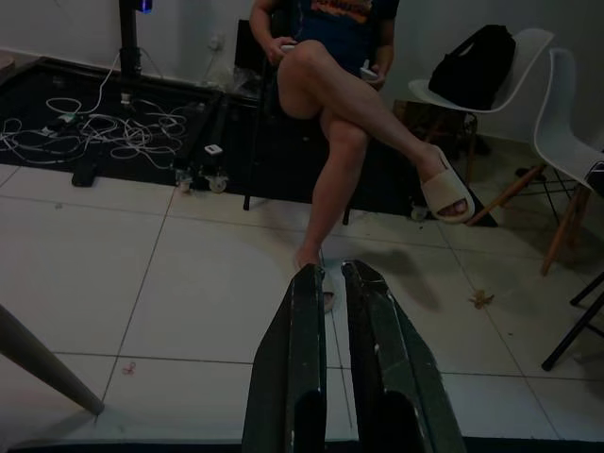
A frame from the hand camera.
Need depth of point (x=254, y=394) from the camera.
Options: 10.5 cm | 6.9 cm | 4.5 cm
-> 6.9 cm
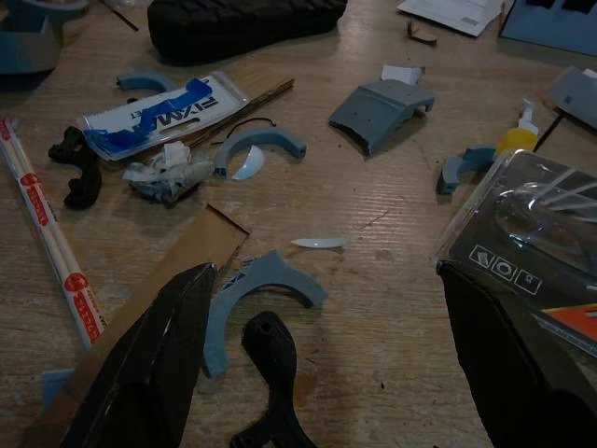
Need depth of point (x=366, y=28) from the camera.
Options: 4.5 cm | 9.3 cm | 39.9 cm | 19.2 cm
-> 39.9 cm
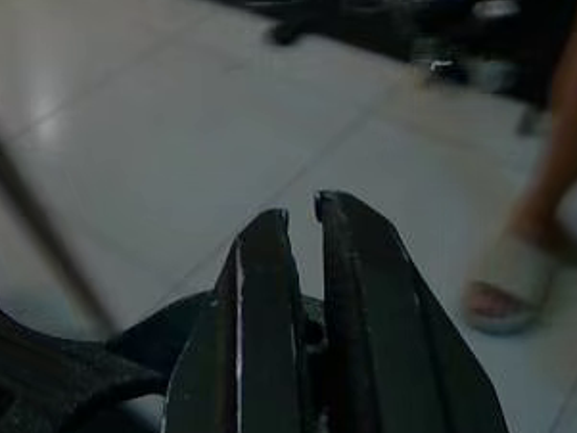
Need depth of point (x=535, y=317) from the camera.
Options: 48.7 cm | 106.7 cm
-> 106.7 cm
